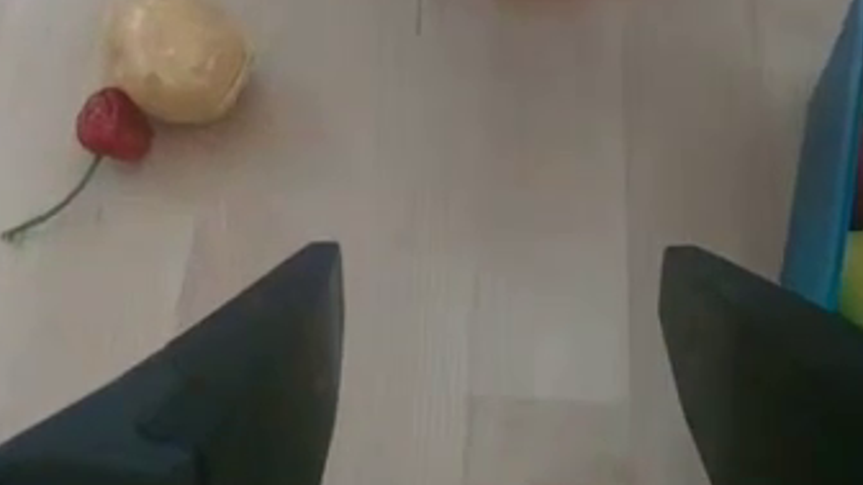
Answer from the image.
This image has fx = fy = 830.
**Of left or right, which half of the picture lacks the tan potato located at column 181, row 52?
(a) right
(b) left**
(a) right

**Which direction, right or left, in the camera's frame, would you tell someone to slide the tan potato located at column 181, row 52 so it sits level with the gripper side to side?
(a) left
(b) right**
(b) right

